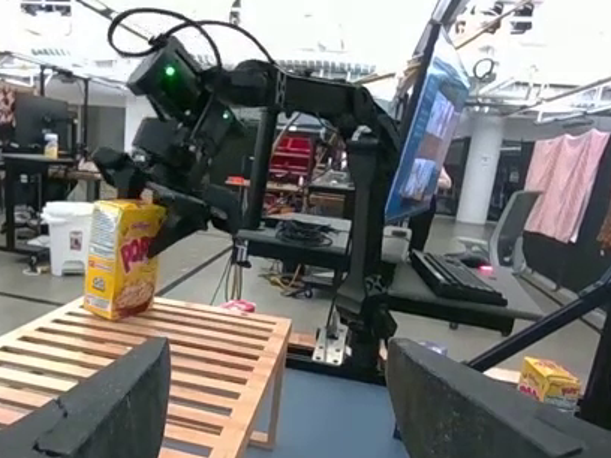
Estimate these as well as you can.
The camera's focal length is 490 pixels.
<question>the yellow box seen at (128, 219), width
(Unit: mm)</question>
<answer>Looks like 73 mm.</answer>
<question>How long is it, the yellow box seen at (128, 219) in mm?</question>
<answer>About 129 mm.</answer>
